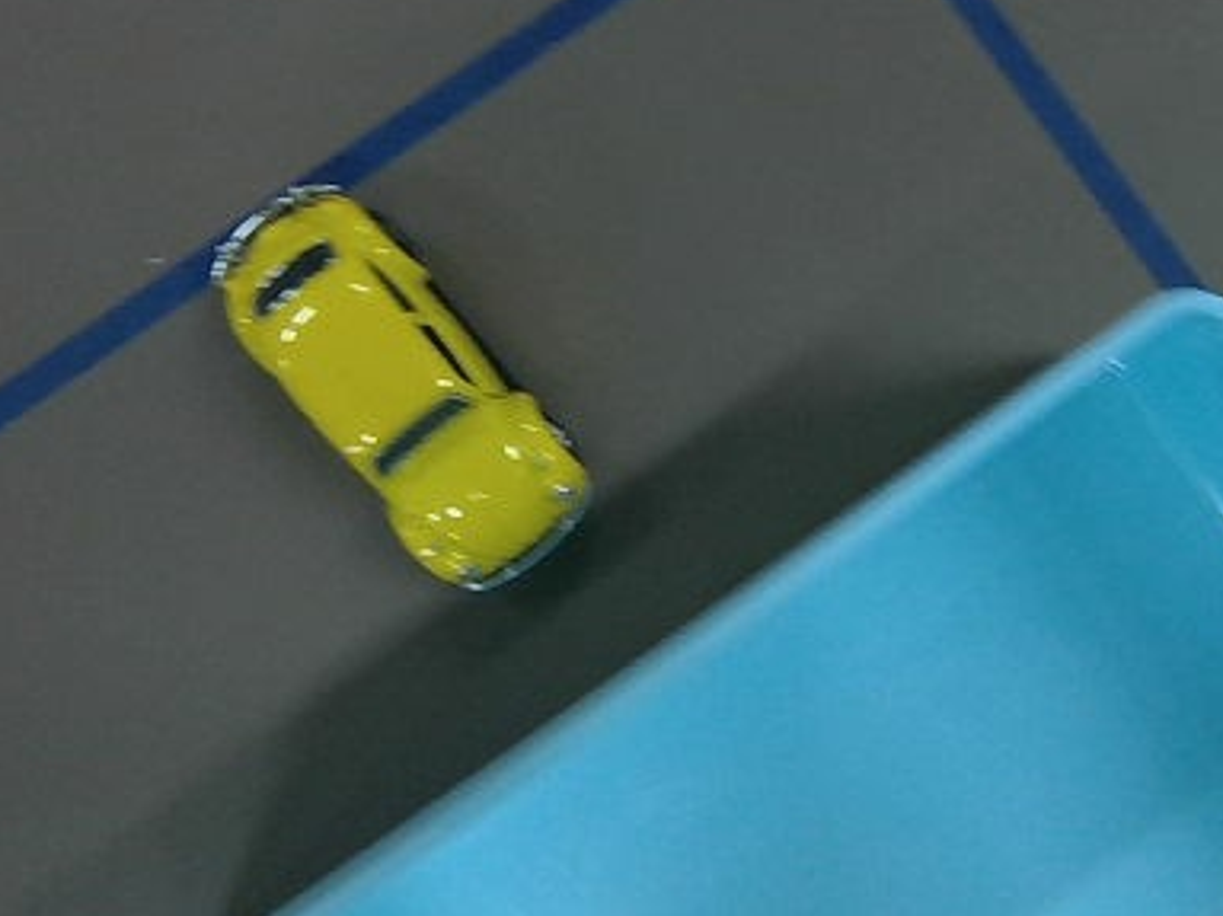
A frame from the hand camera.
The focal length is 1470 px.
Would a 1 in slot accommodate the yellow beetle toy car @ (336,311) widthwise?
nope
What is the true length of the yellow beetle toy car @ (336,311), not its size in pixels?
Looks like 11.8 cm.
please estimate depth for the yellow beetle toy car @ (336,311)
The yellow beetle toy car @ (336,311) sits about 37.0 cm away.
